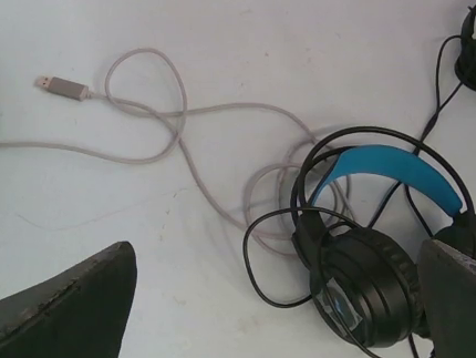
### If this photo were mirrored left to right, would the blue headband end up on the right half?
no

### Sorting detections by x descending, would the blue headband come before or after an object sitting exactly at the image centre?
before

